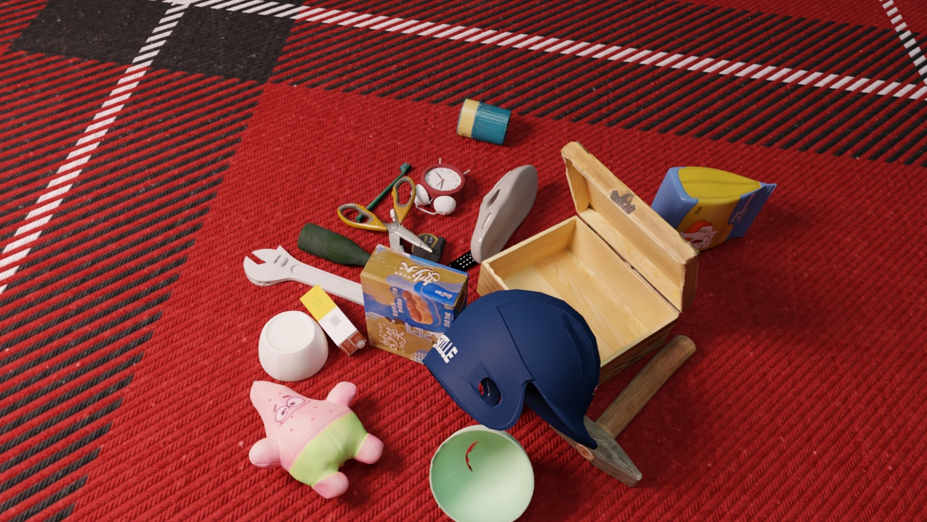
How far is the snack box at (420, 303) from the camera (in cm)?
107.2
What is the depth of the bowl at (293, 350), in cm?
110.0
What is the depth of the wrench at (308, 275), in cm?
120.8
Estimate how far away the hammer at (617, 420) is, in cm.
110.8
